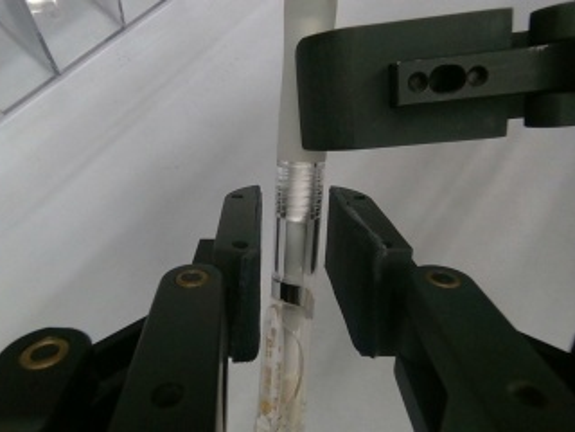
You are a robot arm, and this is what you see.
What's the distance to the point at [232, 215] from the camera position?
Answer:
9.3 centimetres.
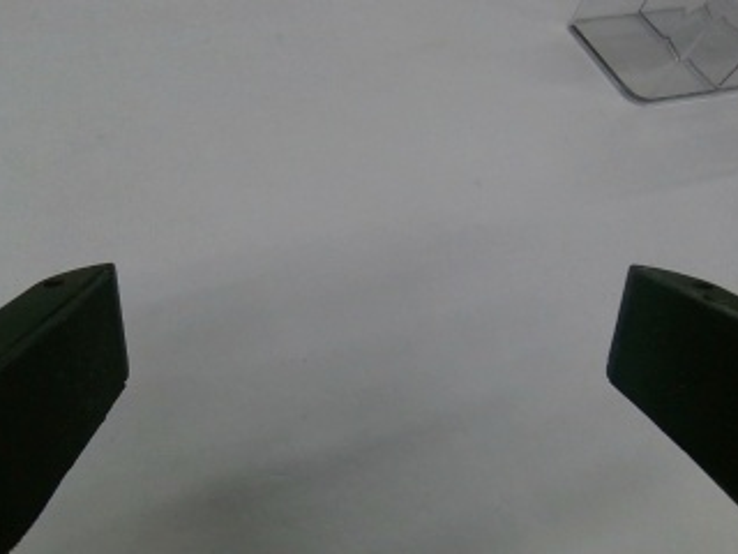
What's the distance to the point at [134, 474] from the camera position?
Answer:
11.9 centimetres.
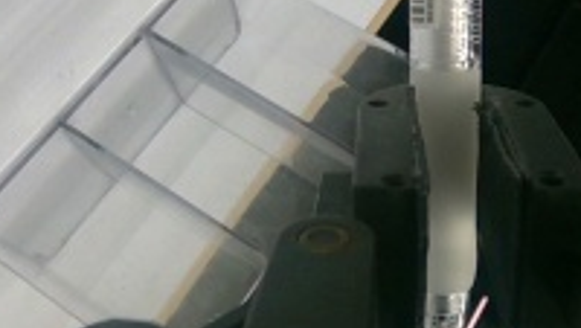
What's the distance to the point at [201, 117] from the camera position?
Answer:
22.7 centimetres.
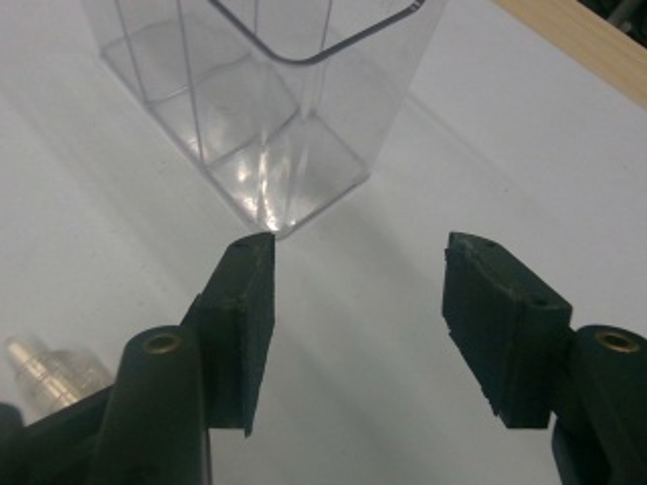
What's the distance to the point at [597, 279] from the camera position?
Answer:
18.5 centimetres.
